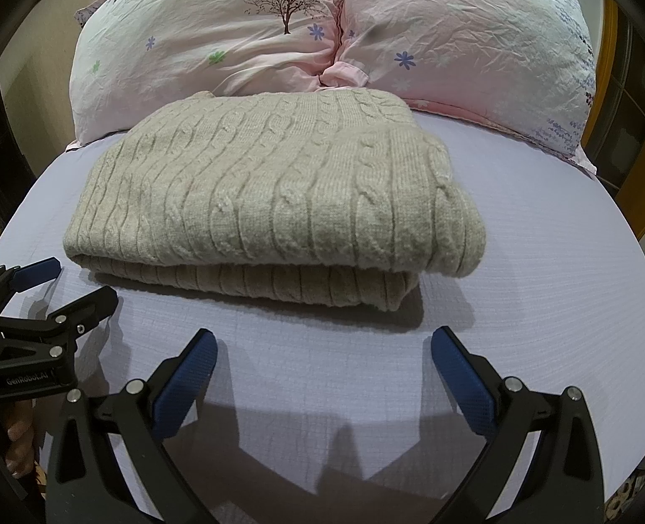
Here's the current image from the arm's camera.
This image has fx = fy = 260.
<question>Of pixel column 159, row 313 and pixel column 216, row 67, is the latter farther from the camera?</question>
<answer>Yes</answer>
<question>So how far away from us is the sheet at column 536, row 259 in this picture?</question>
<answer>145 millimetres</answer>
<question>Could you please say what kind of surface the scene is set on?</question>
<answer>It appears to be a bed covered with a pale lilac sheet.</answer>
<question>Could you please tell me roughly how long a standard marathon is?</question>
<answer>About 42 kilometres</answer>
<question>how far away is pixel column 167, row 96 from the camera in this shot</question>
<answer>257 millimetres</answer>
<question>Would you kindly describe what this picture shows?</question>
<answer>A folded beige cable-knit item lies in front of patterned pillows, with black gripper jaws with dark blue pads reaching in from the lower part of the view.</answer>
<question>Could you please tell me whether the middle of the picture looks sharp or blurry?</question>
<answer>The middle of the picture looks fairly sharp, with fine texture clearly visible.</answer>
